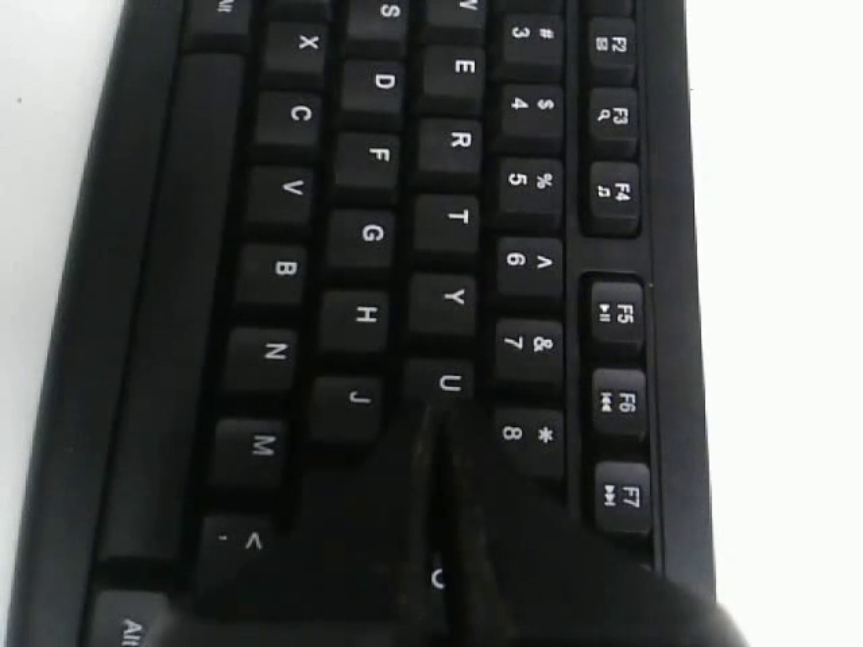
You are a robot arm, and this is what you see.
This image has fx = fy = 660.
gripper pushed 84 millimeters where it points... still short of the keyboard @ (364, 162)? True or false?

false

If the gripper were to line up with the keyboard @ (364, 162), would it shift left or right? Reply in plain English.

In this image, the keyboard @ (364, 162) sits on the gripper's left.

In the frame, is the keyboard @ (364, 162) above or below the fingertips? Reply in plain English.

In the frame, the keyboard @ (364, 162) is above the fingertips.

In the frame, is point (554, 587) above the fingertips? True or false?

False.

